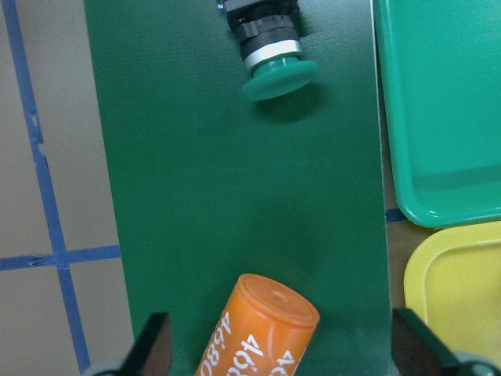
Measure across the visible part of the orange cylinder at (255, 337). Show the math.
Physical span ≈ 4.4 cm
Opposite edges: (219, 320), (301, 358)
Span in the image = sqrt((301 - 219)^2 + (358 - 320)^2) = 90 px
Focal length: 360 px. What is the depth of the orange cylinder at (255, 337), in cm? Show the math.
Depth = focal length * physical span / span in the image = 360 * 4.4 / 90 = 17.6 cm
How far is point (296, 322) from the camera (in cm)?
17.2
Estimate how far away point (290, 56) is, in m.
0.174
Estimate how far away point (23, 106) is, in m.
0.265
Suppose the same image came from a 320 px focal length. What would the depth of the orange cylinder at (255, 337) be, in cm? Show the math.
Depth = focal length * physical span / span in the image = 320 * 4.4 / 90 = 15.6 cm
